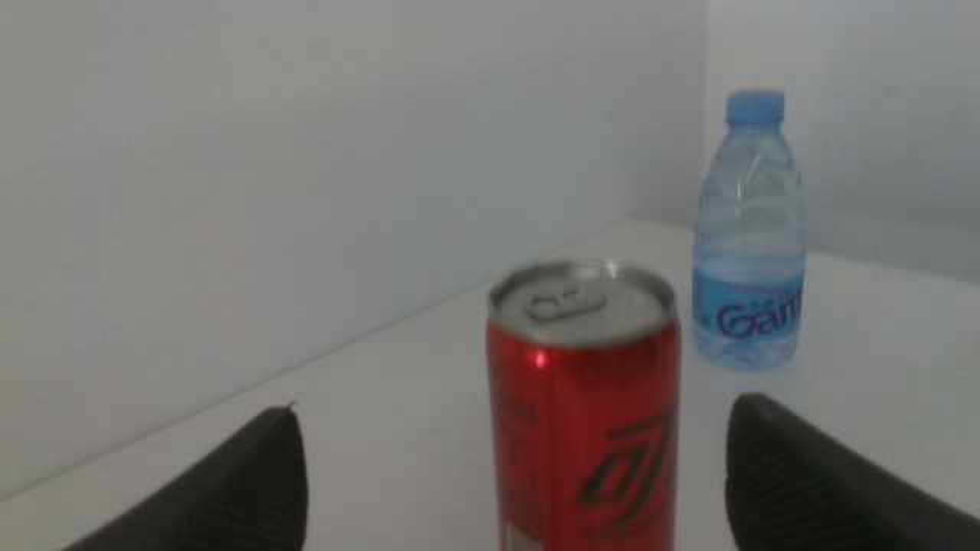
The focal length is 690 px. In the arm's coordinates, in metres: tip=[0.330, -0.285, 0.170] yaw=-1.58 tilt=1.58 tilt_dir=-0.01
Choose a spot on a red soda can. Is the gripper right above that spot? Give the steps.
Red soda can: at (584, 409)
Spot straight below the gripper: below the image
Gap right in the image ~ 0.022 m
Gap up in the image ~ 0.085 m
Image right, in the arm's axes = (cos(yaw), sin(yaw)) = (cos(-1.58), sin(-1.58)) = (-0.009, -1.000)
Image up, in the arm's axes = (-sin(yaw), cos(yaw)) = (1.000, -0.009)
Move = gap right * image right + gap up * image up = 0.022 * (-0.009, -1.000) + 0.085 * (1.000, -0.009) = (0.085, -0.023) m
Target = tip + move = (0.330, -0.285) + (0.085, -0.023) = (0.415, -0.308) m
Distance to move = sqrt(0.085**2 + (-0.023)**2) = 0.088 m
Lined up (within 0.02 m)? 0.088 >= 0.02, so no
